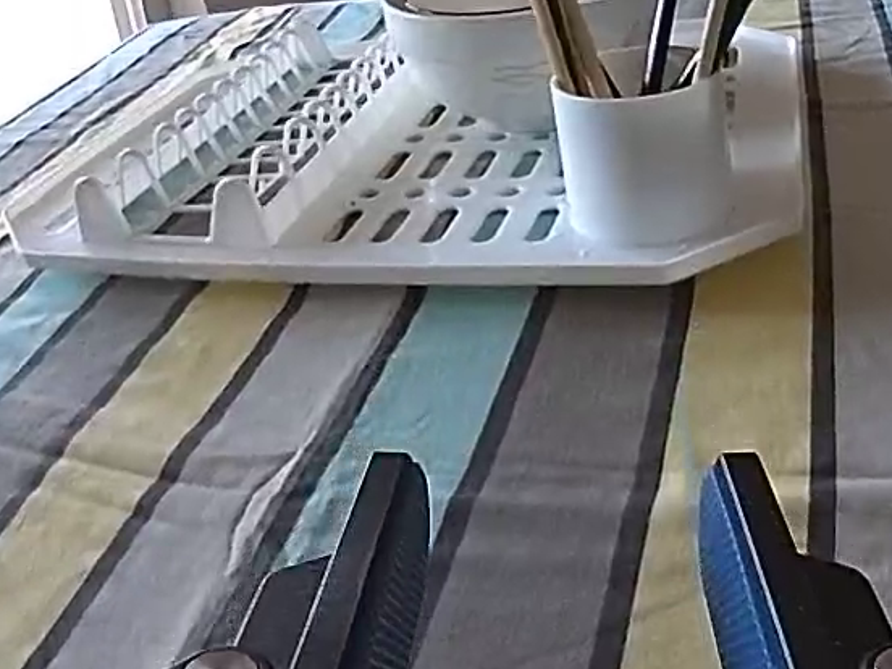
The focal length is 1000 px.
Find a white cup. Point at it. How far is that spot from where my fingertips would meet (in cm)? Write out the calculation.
Where the fingertips would meet: at (563, 507), depth ≈ 12.9 cm
White cup: at (647, 167), depth ≈ 36.7 cm
Forward = object depth − fingertip depth = 36.7 − 12.9 = 23.8 cm
Right of the fingertips ≈ 3.3 cm
Down from the fingertips ≈ -6.1 cm
Straight-line distance = √(forward² + right² + down²) = √(23.8² + 3.3² + (-6.1)²) = 24.8 cm
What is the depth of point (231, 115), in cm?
55.9
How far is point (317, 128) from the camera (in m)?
0.548
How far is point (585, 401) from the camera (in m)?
0.321
